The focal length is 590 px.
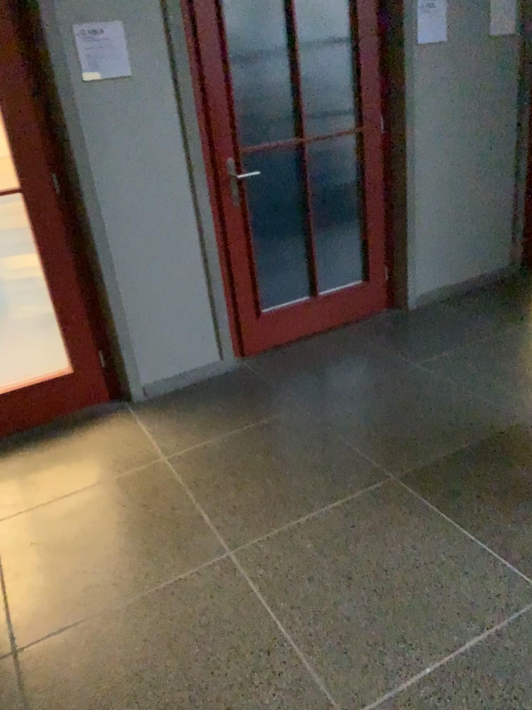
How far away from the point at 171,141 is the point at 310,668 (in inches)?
88.2

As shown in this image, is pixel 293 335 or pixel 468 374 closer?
pixel 468 374

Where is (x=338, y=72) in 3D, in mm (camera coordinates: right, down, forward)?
(395, -1482, 3193)

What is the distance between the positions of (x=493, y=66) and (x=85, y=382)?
9.85 feet

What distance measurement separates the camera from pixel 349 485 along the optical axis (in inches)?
87.4

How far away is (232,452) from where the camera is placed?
2.52 meters

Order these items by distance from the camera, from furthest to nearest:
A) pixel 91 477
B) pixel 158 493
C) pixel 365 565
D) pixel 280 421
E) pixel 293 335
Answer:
1. pixel 293 335
2. pixel 280 421
3. pixel 91 477
4. pixel 158 493
5. pixel 365 565

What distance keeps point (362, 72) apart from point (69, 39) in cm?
155

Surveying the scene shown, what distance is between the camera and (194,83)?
2.76 m

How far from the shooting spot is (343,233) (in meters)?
3.78

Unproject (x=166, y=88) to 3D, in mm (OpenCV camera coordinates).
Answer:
(-445, -1167, 2676)

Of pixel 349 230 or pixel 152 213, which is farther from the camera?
pixel 349 230

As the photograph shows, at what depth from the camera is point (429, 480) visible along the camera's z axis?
7.18ft

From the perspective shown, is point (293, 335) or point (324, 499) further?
point (293, 335)

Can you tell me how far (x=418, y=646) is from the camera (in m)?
1.56

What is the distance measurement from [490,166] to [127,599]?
10.9ft

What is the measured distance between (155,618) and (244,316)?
187 cm

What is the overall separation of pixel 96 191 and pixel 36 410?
3.61ft

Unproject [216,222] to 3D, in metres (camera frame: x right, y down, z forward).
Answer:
(-0.25, -0.65, 3.06)

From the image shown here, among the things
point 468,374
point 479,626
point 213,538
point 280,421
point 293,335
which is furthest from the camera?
point 293,335

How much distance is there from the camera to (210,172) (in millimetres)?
2957

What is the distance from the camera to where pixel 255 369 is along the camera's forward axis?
3.22 meters

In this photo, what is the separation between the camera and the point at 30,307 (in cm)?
276
